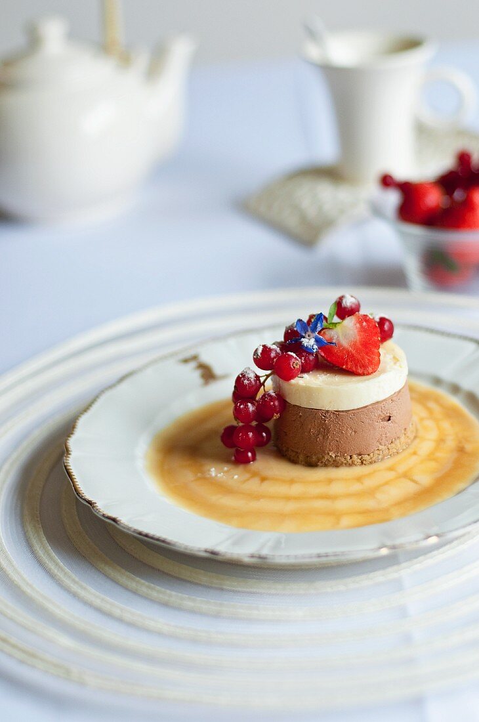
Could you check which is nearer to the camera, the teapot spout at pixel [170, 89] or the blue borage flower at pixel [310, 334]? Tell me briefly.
Closer: the blue borage flower
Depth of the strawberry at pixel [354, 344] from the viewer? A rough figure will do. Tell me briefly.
64cm, roughly.
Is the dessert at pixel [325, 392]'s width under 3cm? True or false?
false
